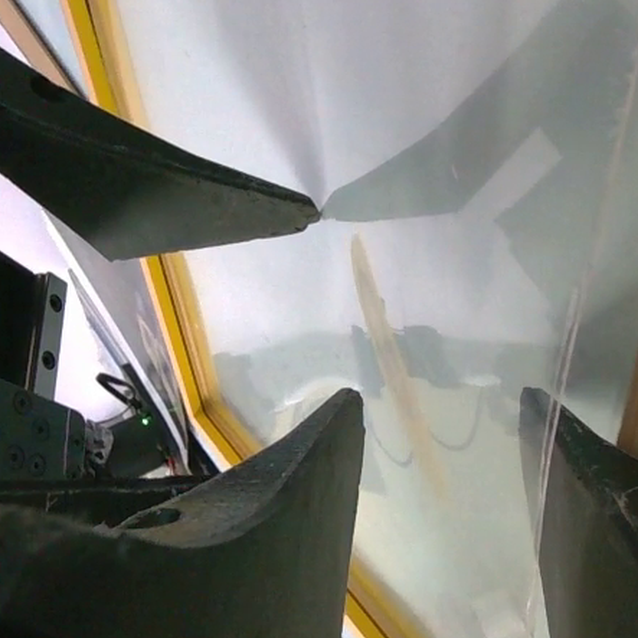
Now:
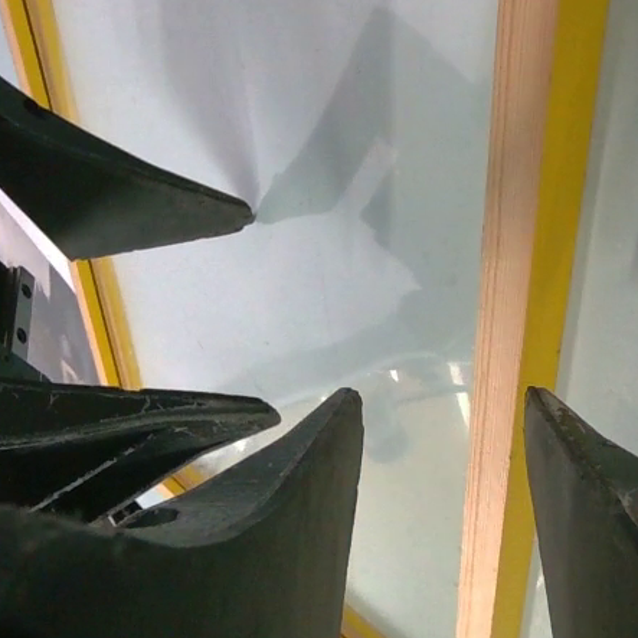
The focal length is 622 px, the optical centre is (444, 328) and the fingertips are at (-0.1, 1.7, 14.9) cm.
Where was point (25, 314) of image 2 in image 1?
[54, 333]
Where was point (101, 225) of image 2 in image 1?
[138, 224]
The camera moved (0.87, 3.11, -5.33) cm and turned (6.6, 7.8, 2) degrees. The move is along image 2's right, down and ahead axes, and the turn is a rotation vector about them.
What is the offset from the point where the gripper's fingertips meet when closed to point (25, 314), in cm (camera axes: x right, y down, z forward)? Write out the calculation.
Match in image 1: (54, 333)
Lens distortion: small
With the camera's turn undone = (54, 333) rotated by (-6.6, -7.8, -2) degrees = (-79, 426)
Disparity in y = 426 - 314 = 112 px
Pixels from centre = 426 - 328 = 98 px
Depth = (focal length * move down - pixels from centre * move ahead) / disparity = (622 * 3.11 - 98 * (-5.33)) / 112 = (1934.42 - (-522.34)) / 112 = 2456.76 / 112 = 21.9 cm
Right of the camera ~ -15.0 cm
Down from the camera ~ -0.5 cm
Offset = (right, down, depth) - fingertips = (-15.0, -0.5, 21.9) - (-0.1, 1.7, 14.9) = (-14.9, -2.2, 7.0) cm
If I closed now, would that point be between the fingertips? no
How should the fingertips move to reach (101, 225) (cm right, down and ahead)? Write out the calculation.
Match in image 1: (138, 224)
Lens distortion: small
With the camera's turn undone = (138, 224) rotated by (-6.6, -7.8, -2) degrees = (27, 304)
Disparity in y = 304 - 225 = 79 px
Pixels from centre = 304 - 328 = -24 px
Depth = (focal length * move down - pixels from centre * move ahead) / disparity = (622 * 3.11 - (-24) * (-5.33)) / 79 = (1934.42 - 127.92) / 79 = 1806.5 / 79 = 22.9 cm
Right of the camera = (x - centre x) * depth / focal length = (101 - 444) * 22.9 / 622 = -12.6 cm
Down from the camera = (y - centre y) * depth / focal length = (225 - 328) * 22.9 / 622 = -3.8 cm
Offset = (right, down, depth) - fingertips = (-12.6, -3.8, 22.9) - (-0.1, 1.7, 14.9) = (-12.5, -5.5, 8.0) cm
If I closed now, would that point be between the fingertips? no
